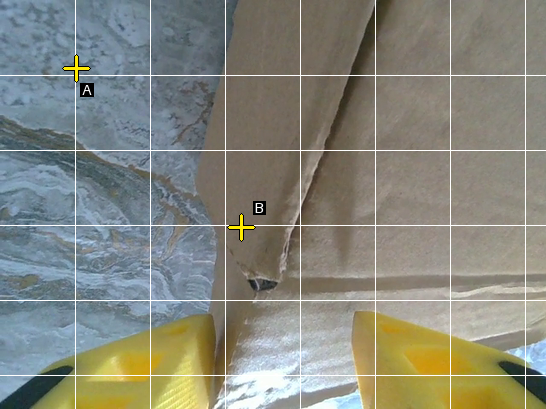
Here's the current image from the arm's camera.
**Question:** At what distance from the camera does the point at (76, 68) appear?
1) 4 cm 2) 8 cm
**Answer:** 2

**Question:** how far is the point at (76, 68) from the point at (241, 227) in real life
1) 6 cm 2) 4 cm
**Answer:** 1

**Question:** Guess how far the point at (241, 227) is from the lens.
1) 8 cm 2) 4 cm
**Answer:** 1

